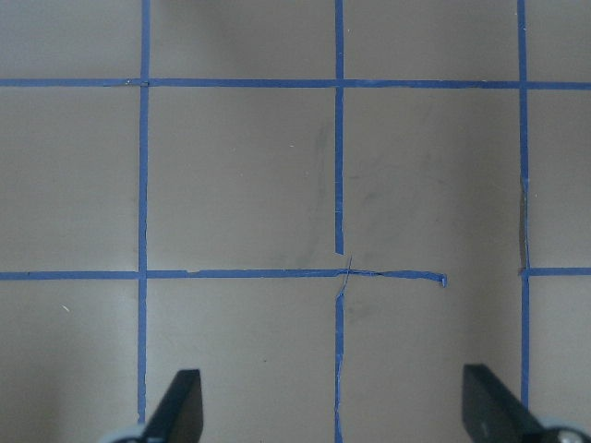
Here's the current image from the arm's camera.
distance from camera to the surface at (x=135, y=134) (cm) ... 53
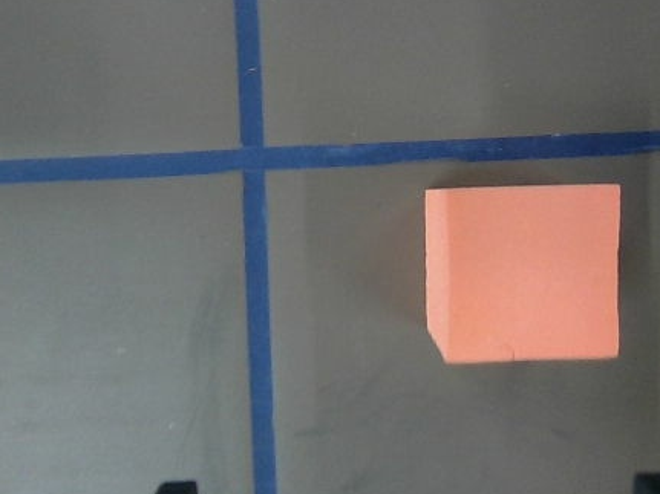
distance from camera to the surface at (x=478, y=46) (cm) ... 29
